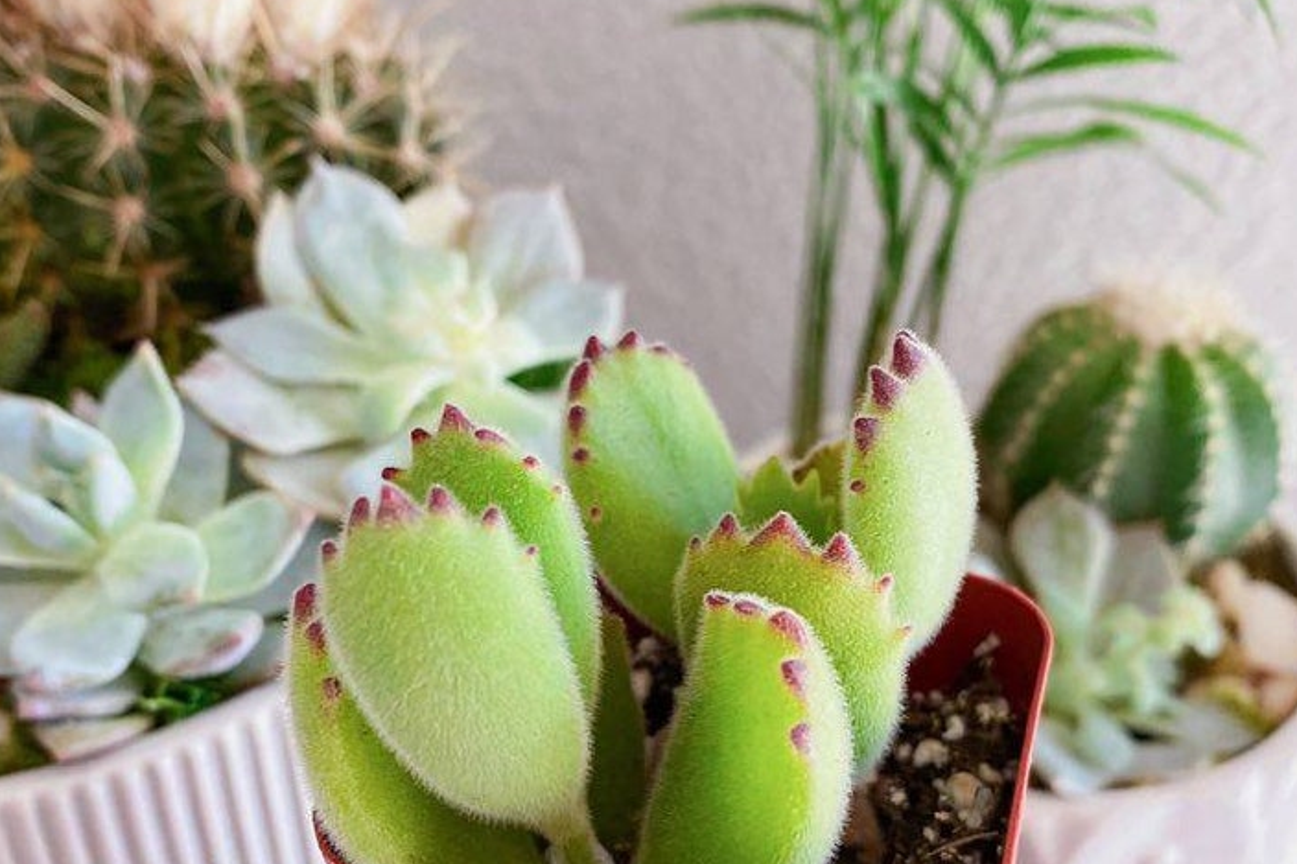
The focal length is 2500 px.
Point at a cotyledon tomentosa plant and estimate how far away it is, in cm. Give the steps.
Pixel: (542, 660)
Opposite edges: (310, 782), (973, 494)
Apparent size = √((973 − 310)² + (782 − 494)²) = 723 px
Actual size ≈ 6.3 cm
Depth = focal length × actual size / apparent size = 2500 × 6.3 / 723 = 21.8 cm
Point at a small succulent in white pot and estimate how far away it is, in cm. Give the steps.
Pixel: (395, 330)
Opposite edges: (199, 408), (579, 256)
Apparent size = √((579 − 199)² + (408 − 256)²) = 409 px
Actual size ≈ 5.2 cm
Depth = focal length × actual size / apparent size = 2500 × 5.2 / 409 = 31.8 cm
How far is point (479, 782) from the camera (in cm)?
21.6
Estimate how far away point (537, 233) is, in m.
0.34
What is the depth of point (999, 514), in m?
0.41
